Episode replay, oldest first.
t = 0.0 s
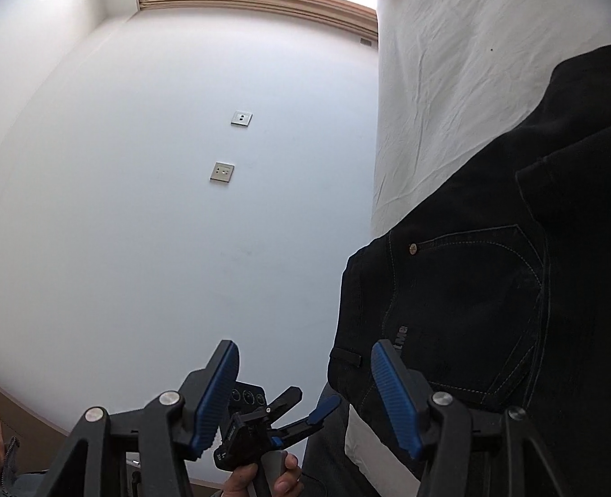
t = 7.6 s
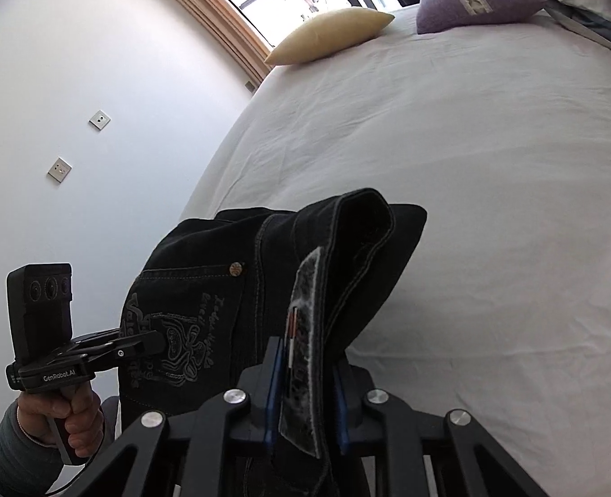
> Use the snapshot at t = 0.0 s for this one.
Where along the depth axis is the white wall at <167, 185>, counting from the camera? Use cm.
99.8 centimetres
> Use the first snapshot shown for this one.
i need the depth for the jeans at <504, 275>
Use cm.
12.1 centimetres
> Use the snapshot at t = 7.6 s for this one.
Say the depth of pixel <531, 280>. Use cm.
14.2 centimetres
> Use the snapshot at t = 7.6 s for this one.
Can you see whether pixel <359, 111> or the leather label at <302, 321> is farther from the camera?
pixel <359, 111>
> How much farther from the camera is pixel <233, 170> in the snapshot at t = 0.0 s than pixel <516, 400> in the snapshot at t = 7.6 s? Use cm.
97.4 centimetres
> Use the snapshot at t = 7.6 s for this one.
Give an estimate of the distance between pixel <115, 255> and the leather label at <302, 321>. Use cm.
114.8 centimetres
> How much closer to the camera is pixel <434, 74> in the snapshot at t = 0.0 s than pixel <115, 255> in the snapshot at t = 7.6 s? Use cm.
68.9 centimetres
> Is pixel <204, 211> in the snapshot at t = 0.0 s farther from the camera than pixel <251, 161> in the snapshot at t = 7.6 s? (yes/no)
yes
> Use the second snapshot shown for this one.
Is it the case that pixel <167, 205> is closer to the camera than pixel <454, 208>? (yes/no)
no
